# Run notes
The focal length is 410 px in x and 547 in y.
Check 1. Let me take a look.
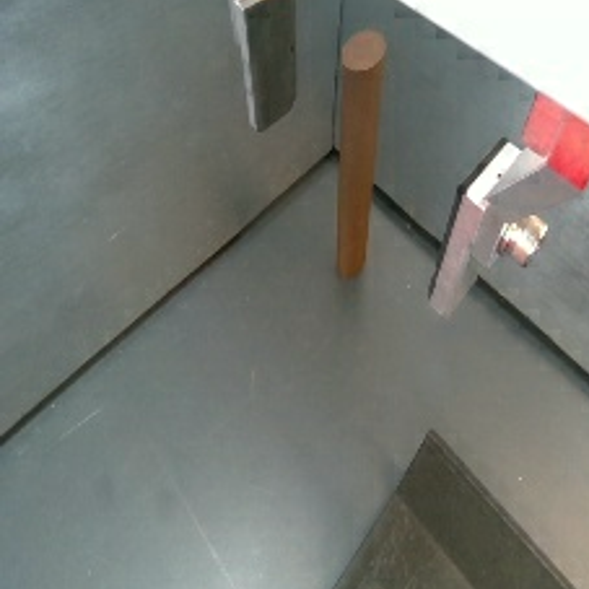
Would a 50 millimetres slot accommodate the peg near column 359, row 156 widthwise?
Yes

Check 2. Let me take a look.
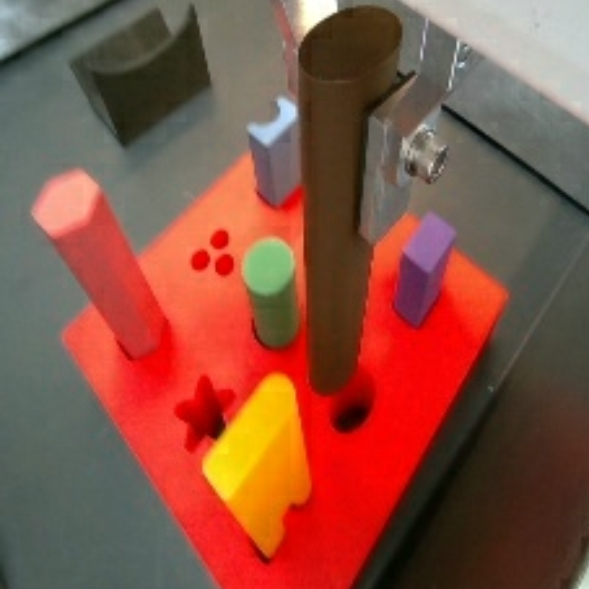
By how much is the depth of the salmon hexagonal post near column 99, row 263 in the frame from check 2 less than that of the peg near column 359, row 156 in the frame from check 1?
46 millimetres

